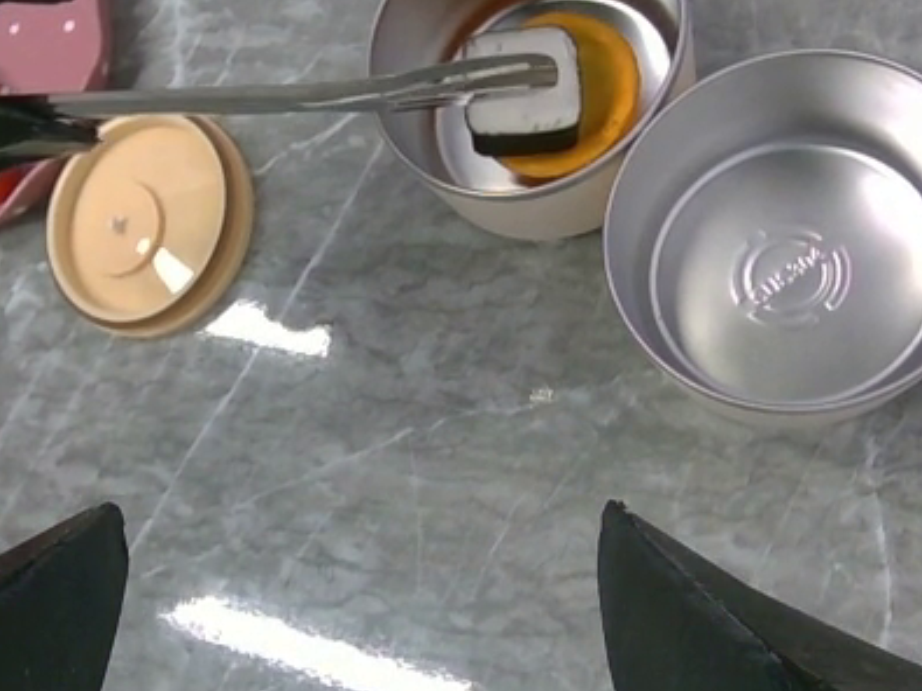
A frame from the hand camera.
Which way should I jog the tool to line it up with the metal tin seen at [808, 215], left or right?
right
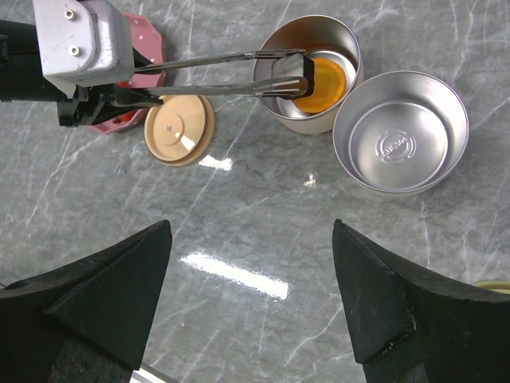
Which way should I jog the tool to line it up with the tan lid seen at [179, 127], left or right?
left
